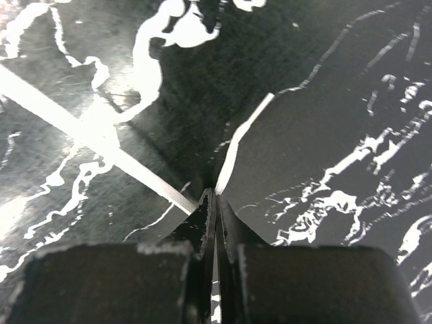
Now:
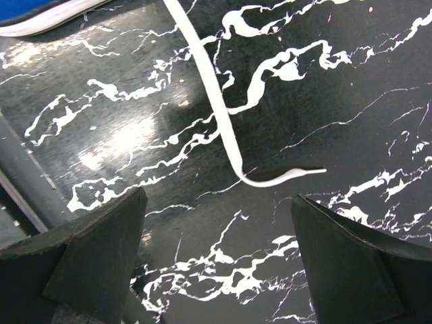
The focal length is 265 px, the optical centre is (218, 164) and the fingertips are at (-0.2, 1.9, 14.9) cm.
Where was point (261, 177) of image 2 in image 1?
[200, 192]
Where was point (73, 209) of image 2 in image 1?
out of view
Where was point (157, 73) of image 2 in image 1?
out of view
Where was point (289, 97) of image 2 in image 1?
[203, 72]
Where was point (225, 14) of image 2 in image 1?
out of view
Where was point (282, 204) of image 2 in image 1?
[240, 215]
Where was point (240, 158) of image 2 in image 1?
[159, 179]
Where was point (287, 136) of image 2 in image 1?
[217, 129]
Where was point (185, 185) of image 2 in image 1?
[100, 230]
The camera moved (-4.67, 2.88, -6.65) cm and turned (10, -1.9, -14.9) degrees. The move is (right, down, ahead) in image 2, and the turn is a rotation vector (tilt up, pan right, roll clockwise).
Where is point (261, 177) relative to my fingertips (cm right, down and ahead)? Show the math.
In image 1: (200, 192)
Lens distortion: small
With the camera's turn undone = (200, 192) rotated by (-10, 1.9, 14.9) degrees = (195, 235)
Parallax in x = 195 - 261 = -66 px
Pixels from centre = 195 - 218 = -23 px
Depth = (focal length * move right - pixels from centre * move ahead) / parallax = (265 * (-4.67) - (-23) * (-6.65)) / (-66) = (-1237.55 - 152.95) / (-66) = -1390.5 / (-66) = 21.1 cm
Right of the camera = (x - centre x) * depth / focal length = (261 - 218) * 21.1 / 265 = 3.4 cm
Down from the camera = (y - centre y) * depth / focal length = (177 - 164) * 21.1 / 265 = 1.0 cm
From the fingertips = (right, down, depth) - fingertips = (3.4, 1.0, 21.1) - (-0.2, 1.9, 14.9) = (3.6, -0.9, 6.2) cm
Would the fingertips close on that exact spot? no
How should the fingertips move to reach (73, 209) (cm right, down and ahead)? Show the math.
In image 1: out of view, so can't triangulate
Depth ~ 21.2 cm
Right of the camera = (x - centre x) * depth / focal length = (73 - 218) * 21.2 / 265 = -11.6 cm
Down from the camera = (y - centre y) * depth / focal length = (209 - 164) * 21.2 / 265 = 3.6 cm
From the fingertips = (right, down, depth) - fingertips = (-11.6, 3.6, 21.2) - (-0.2, 1.9, 14.9) = (-11.4, 1.7, 6.3) cm
Would the fingertips close on that exact spot? no
